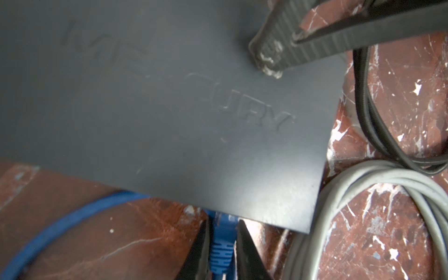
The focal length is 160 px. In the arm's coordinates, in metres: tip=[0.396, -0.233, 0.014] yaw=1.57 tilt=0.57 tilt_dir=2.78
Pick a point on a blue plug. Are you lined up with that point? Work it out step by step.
Blue plug: at (222, 244)
Going straight down, the gripper lands at: (221, 230)
Error right in the image: about -0.002 m
Error up in the image: about -0.002 m
Image right, in the arm's axes = (cos(yaw), sin(yaw)) = (cos(1.57), sin(1.57)) = (0.001, 1.000)
Image up, in the arm's axes = (-sin(yaw), cos(yaw)) = (-1.000, 0.001)
Move = error right * image right + error up * image up = -0.002 * (0.001, 1.000) + (-0.002) * (-1.000, 0.001) = (0.002, -0.002) m
New position = tip + move = (0.396, -0.233) + (0.002, -0.002) = (0.398, -0.235) m
Distance to move = sqrt(0.002^2 + (-0.002)^2) = 0.003 m
Lined up (within 0.02 m)? 0.003 < 0.02, so yes
